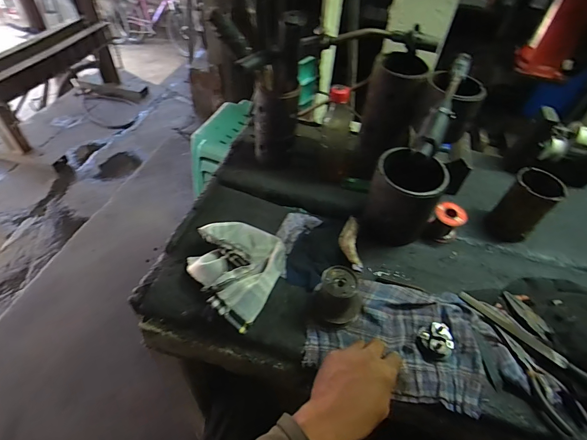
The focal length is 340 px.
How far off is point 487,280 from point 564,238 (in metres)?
0.200

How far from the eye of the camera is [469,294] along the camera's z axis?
540 mm

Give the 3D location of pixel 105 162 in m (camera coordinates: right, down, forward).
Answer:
(-1.361, -0.424, 2.518)

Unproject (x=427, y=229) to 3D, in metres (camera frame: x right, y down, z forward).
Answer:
(0.244, 0.017, 0.611)

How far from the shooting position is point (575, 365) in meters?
0.441

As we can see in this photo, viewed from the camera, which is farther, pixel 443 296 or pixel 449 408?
pixel 443 296

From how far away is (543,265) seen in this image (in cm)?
59.7

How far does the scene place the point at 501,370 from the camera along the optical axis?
45.4 cm

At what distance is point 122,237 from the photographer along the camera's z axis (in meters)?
1.652

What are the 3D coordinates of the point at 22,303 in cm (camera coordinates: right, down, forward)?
(-114.9, 35.5, 147.9)

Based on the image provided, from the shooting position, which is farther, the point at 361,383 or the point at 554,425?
the point at 554,425

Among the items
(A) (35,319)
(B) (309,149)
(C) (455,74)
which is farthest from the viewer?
(A) (35,319)

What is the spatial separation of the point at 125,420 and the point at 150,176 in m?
1.370

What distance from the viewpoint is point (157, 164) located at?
217.8 cm

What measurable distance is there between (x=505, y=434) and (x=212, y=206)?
55.7 cm

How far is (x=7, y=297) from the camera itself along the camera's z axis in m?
1.728

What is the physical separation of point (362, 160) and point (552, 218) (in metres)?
0.387

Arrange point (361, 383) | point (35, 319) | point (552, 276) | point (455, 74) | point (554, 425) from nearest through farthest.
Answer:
point (361, 383), point (554, 425), point (455, 74), point (552, 276), point (35, 319)

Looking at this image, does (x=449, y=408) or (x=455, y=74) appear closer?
(x=449, y=408)

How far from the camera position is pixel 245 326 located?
445 millimetres

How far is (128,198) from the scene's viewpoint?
5.989ft

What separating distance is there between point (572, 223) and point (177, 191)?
1.838 metres

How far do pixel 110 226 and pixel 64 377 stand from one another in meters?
0.730
